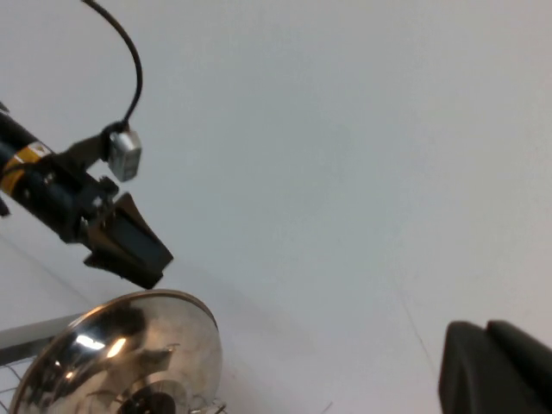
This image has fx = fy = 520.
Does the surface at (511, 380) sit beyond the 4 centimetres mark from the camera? Yes
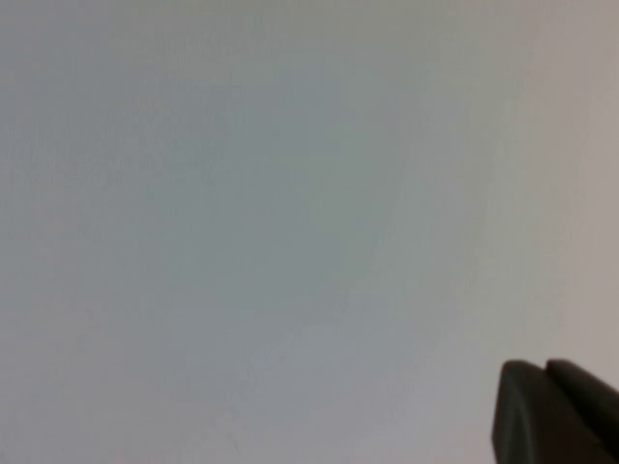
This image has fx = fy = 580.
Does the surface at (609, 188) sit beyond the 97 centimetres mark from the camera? No
